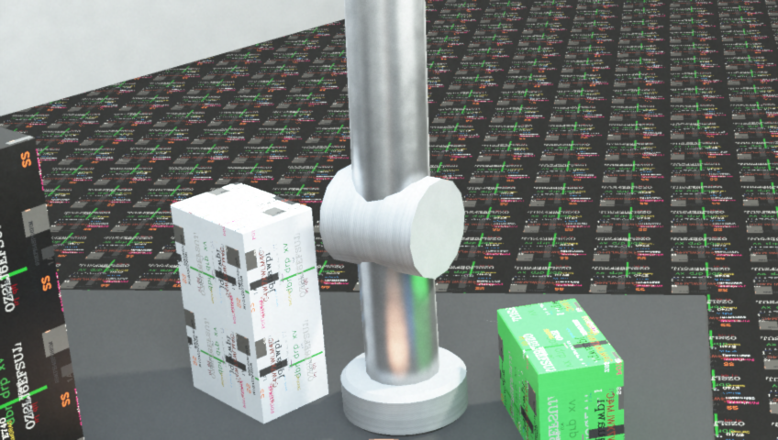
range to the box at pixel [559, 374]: 3.4 feet
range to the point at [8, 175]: 3.1 feet
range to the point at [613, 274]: 9.7 feet
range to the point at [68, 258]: 10.6 feet
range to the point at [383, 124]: 3.5 feet
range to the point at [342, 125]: 13.1 feet
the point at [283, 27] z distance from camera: 16.3 feet
